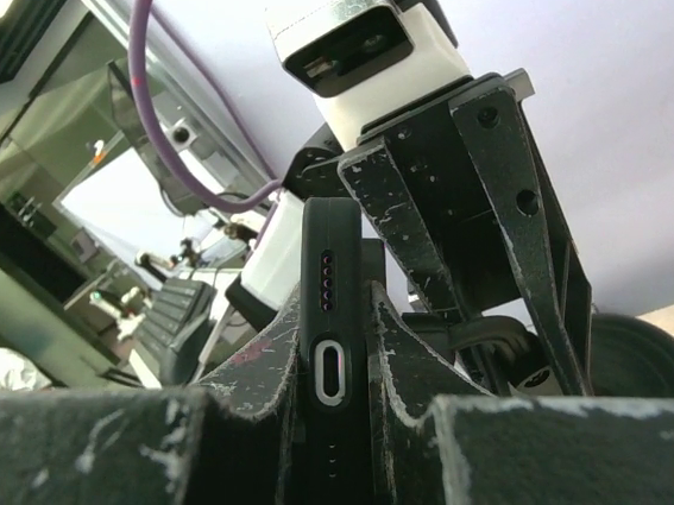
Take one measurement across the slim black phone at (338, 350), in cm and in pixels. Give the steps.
Actual span: about 1.2 cm
Opposite edges: (300, 352), (366, 350)
Span in the image = sqrt((366 - 300)^2 + (352 - 350)^2) = 66 px
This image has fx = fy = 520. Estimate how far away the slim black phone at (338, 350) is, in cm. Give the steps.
Distance from the camera = focal length * actual span / span in the image = 520 * 1.2 / 66 = 9.5 cm
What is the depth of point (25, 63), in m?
4.051
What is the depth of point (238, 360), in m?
0.089
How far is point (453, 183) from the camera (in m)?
0.206
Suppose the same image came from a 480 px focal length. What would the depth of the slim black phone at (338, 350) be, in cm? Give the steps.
Distance from the camera = focal length * actual span / span in the image = 480 * 1.2 / 66 = 8.7 cm
